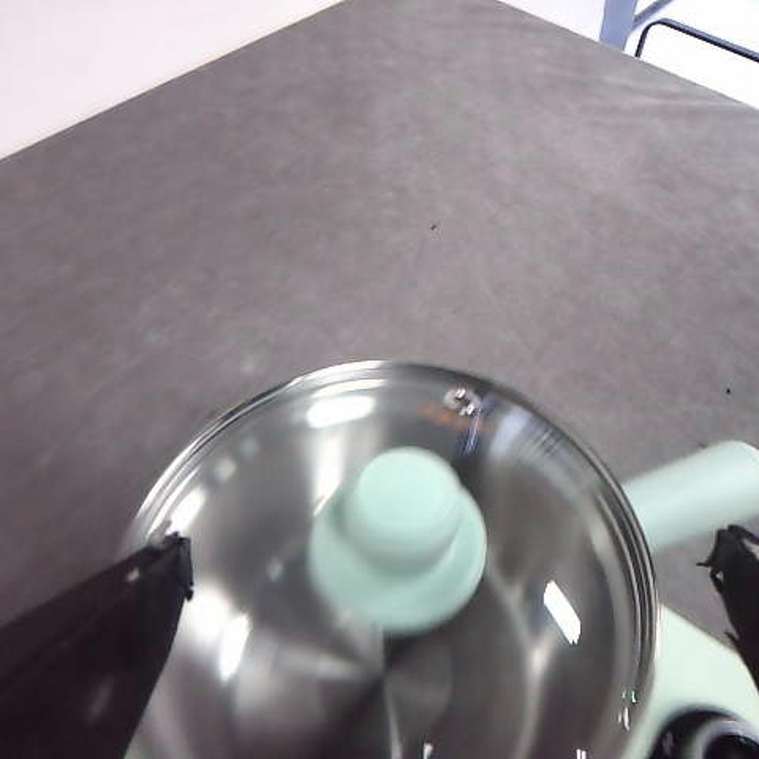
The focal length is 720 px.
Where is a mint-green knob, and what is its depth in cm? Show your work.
Pixel: (399, 536)
Edges: (345, 483), (456, 610)
Size in pixels = sqrt((456 - 345)**2 + (610 - 483)**2) = 169 px
Physical size ~ 4.5 cm
Distance = focal length * physical size / size in pixels = 720 * 4.5 / 169 = 19.2 cm
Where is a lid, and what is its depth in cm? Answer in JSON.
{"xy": [422, 573], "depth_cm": 18.9}
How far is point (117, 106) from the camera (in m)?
0.601
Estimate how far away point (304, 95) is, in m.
0.645
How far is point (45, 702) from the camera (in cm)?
8.6
